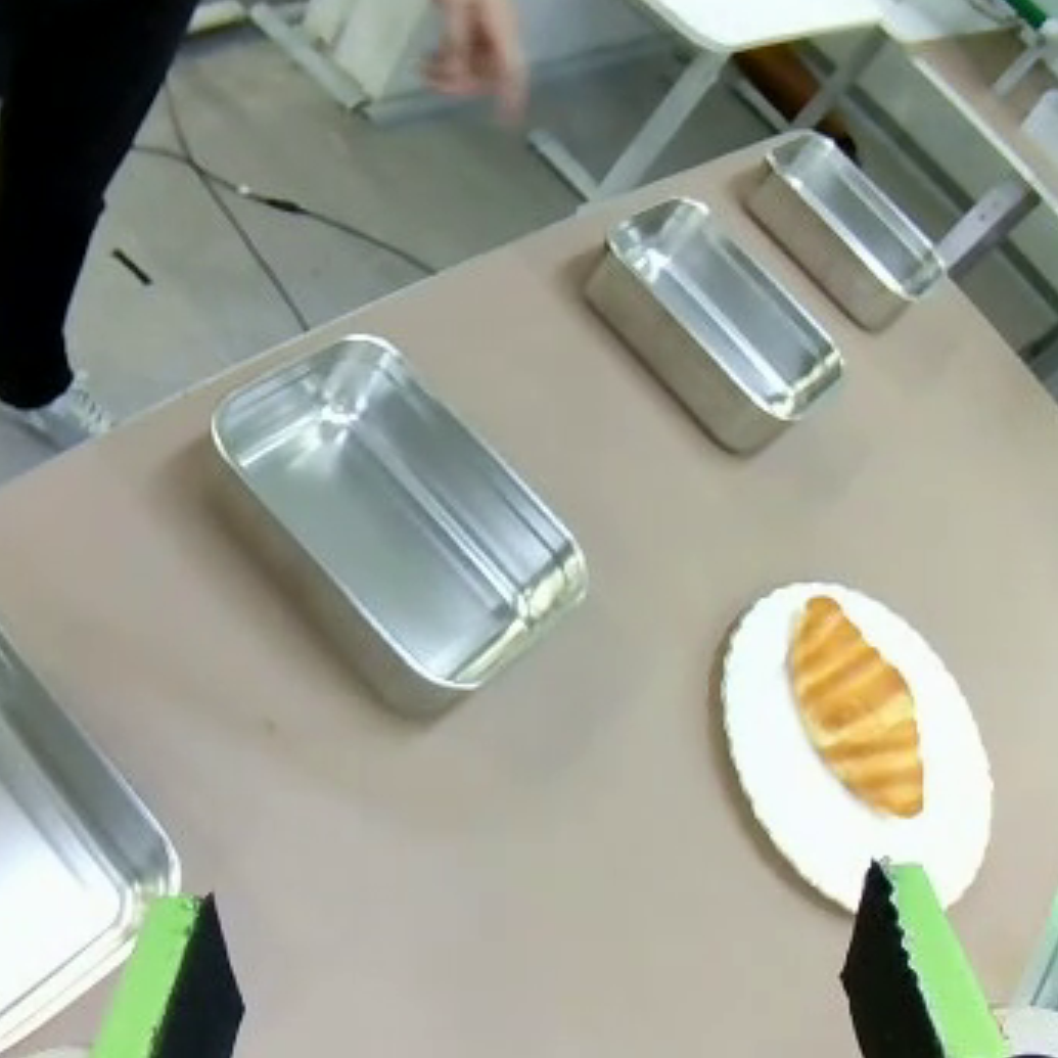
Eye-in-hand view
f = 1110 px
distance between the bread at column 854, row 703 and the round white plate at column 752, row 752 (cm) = 7.6
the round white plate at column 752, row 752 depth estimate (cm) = 62.7
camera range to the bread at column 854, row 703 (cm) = 64.4
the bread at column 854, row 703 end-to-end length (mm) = 148
